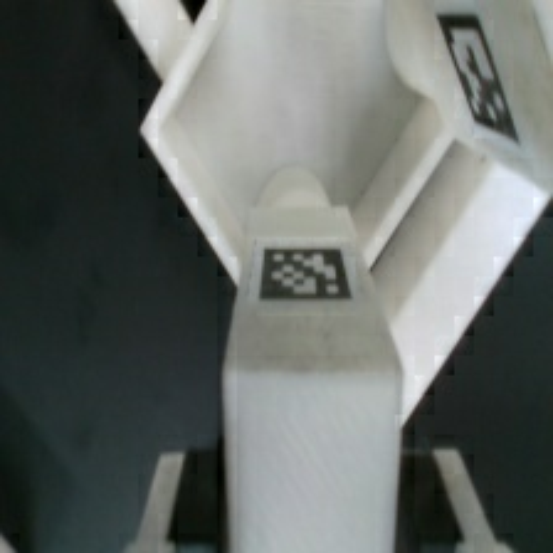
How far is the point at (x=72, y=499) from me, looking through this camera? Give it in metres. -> 0.172 metres
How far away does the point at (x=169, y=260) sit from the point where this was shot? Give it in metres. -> 0.157 metres
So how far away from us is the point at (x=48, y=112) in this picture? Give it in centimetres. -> 14.4 centimetres
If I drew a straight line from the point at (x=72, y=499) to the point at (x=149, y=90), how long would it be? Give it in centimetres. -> 10.7 centimetres
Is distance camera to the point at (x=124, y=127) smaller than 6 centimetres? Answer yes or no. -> No
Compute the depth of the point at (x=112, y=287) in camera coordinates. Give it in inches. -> 6.2 inches
